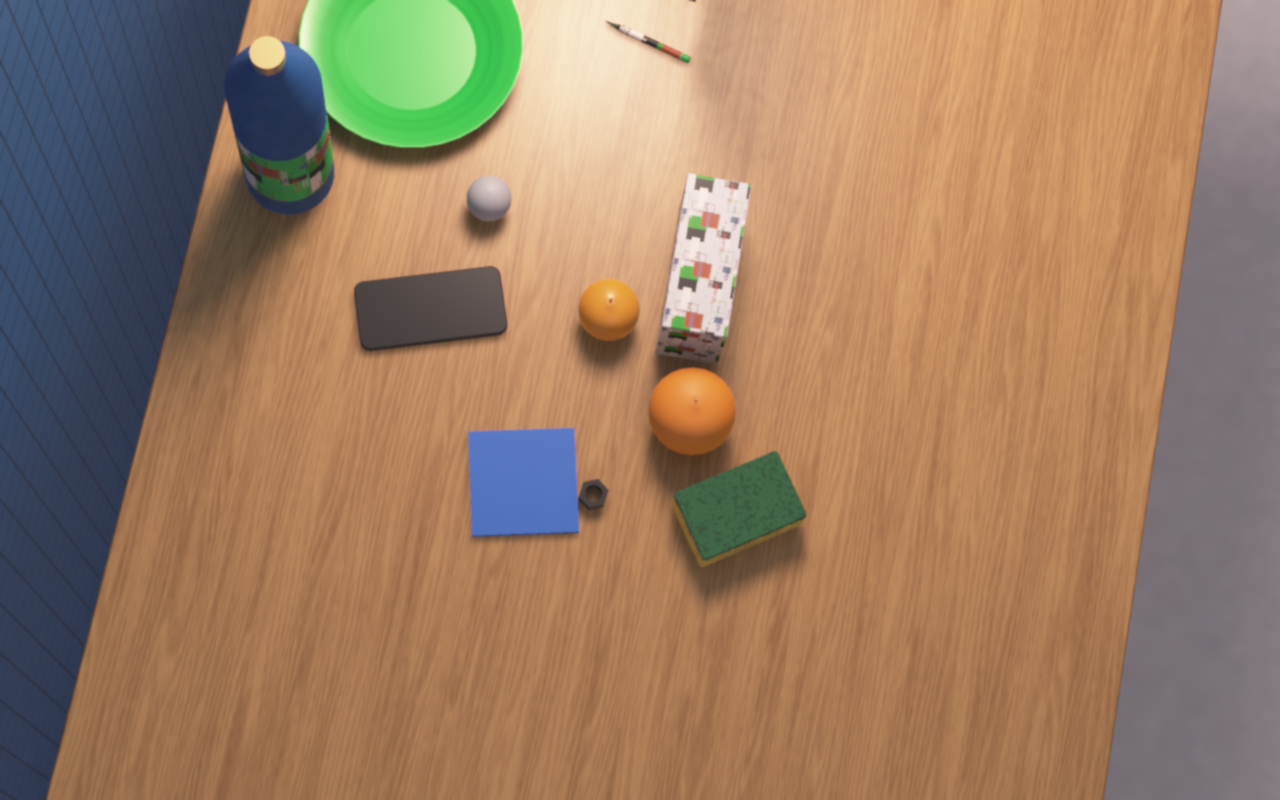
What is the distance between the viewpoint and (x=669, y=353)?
2.506 m

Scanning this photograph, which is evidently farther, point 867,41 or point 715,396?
point 867,41

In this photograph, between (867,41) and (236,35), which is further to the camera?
(236,35)

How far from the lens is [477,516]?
245.6cm

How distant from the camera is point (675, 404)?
242.6cm

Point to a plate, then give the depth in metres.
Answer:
[413,64], 2.568 metres

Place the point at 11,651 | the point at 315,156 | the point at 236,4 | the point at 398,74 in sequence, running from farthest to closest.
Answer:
the point at 236,4 → the point at 11,651 → the point at 398,74 → the point at 315,156

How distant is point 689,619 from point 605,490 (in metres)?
0.147

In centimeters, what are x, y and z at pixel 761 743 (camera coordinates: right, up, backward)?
(11.5, -32.4, -242.6)

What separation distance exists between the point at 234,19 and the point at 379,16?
89.6 cm

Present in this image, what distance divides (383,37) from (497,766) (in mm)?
736

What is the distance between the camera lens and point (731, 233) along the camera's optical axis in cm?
244.9

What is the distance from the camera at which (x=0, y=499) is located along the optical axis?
2.628 meters

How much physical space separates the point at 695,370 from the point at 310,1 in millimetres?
540

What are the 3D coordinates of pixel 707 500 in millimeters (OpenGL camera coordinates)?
(64, -95, -2440)

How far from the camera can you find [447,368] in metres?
2.497

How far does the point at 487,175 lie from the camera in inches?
100.34

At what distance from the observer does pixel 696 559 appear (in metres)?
2.463

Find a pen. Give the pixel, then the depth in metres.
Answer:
(651,42), 2.588 metres
